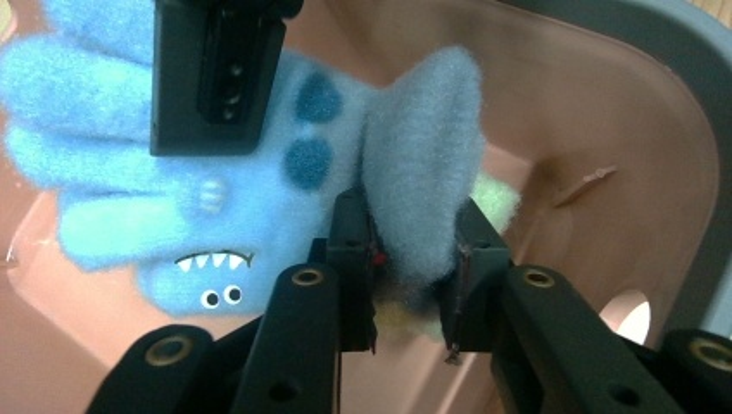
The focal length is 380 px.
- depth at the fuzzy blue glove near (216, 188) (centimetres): 9.0
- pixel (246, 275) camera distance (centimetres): 9.3
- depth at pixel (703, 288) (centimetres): 7.1
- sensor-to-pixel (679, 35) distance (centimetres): 7.7
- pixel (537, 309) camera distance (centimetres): 6.1
